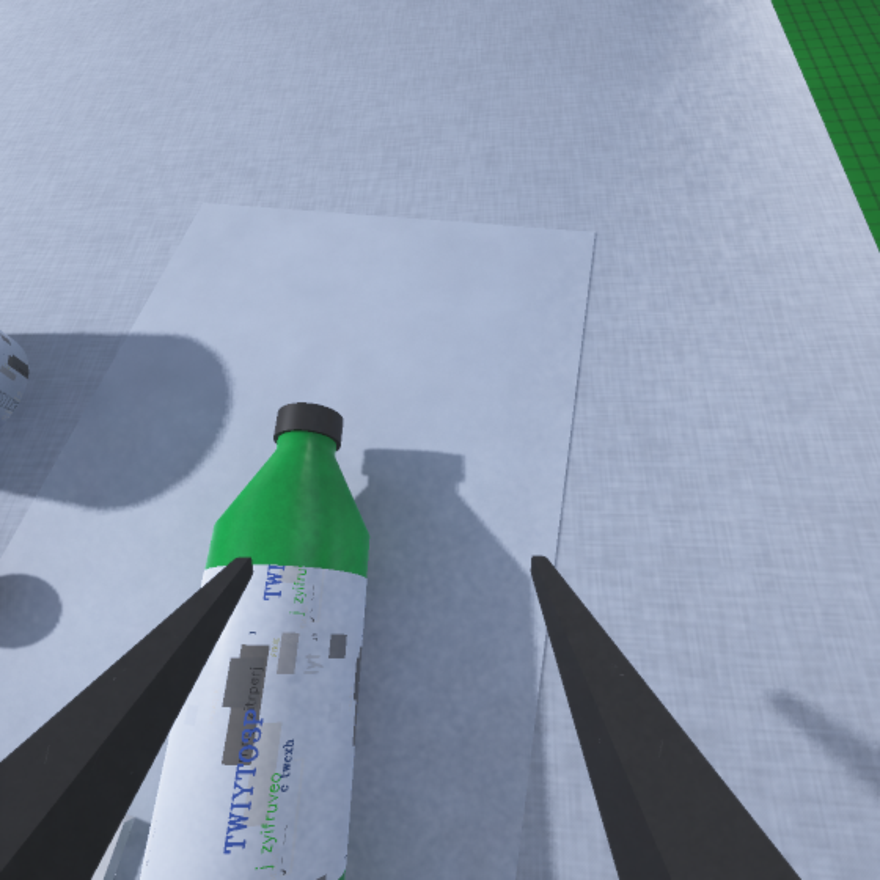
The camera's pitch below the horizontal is 65°.
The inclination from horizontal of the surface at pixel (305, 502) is 38°.
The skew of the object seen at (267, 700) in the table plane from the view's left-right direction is 89°.
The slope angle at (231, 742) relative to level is 5°.
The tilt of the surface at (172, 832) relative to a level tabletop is 23°.
